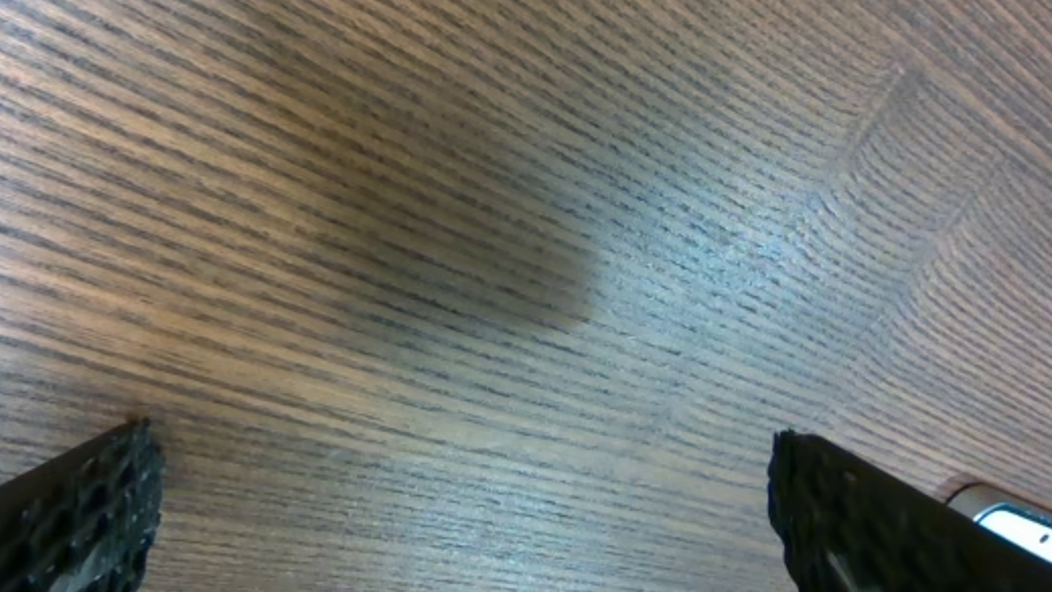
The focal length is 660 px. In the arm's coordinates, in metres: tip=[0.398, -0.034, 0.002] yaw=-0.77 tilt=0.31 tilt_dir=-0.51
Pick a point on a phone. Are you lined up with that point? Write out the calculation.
Phone: at (994, 509)
Spot straight below the gripper: (439, 397)
Offset right in the image ≈ 0.148 m
Offset up in the image ≈ -0.062 m
Image right, in the arm's axes = (cos(yaw), sin(yaw)) = (cos(-0.77), sin(-0.77)) = (0.718, -0.696)
Image up, in the arm's axes = (-sin(yaw), cos(yaw)) = (0.696, 0.718)
Move = offset right · image right + offset up · image up = 0.148 · (0.718, -0.696) + (-0.062) · (0.696, 0.718) = (0.063, -0.148) m
Target = tip + move = (0.398, -0.034) + (0.063, -0.148) = (0.461, -0.182) m
Distance to move = √(0.063² + (-0.148)²) = 0.161 m
Lined up (within 0.02 m)? 0.161 ≥ 0.02, so no
